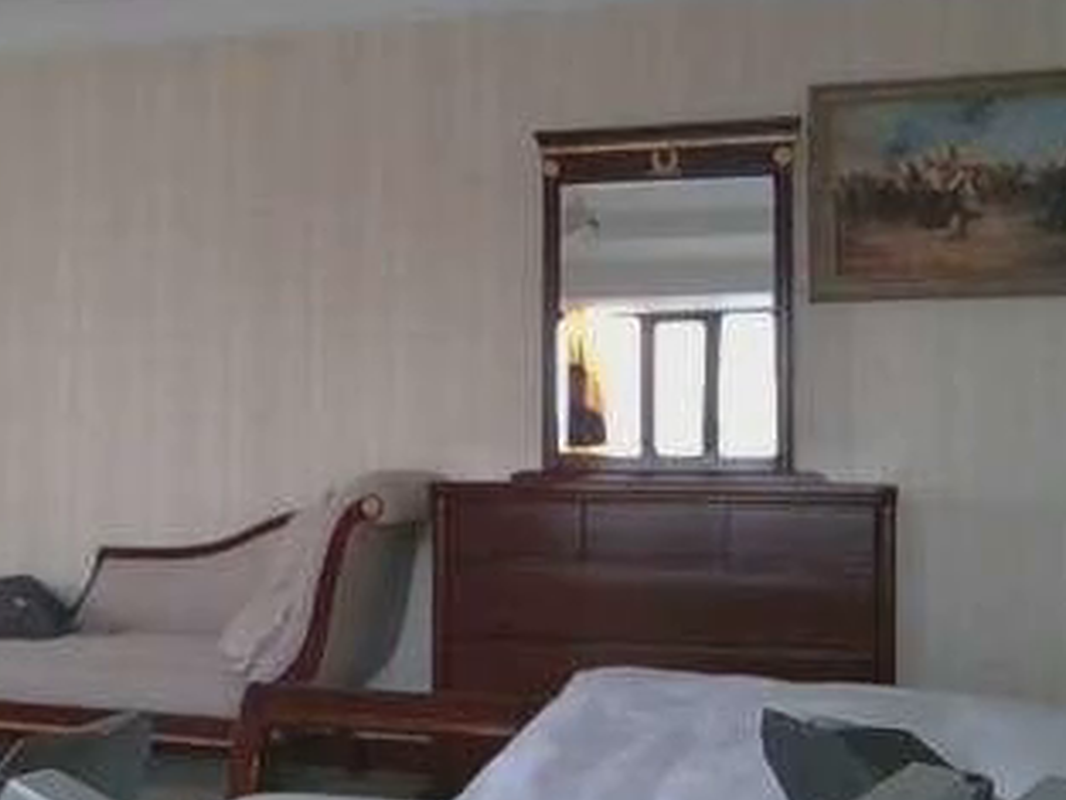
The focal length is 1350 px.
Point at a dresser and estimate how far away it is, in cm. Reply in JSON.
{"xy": [710, 573], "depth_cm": 335.4}
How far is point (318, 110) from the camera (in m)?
4.136
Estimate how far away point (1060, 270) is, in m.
3.576
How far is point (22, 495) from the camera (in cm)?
435.6
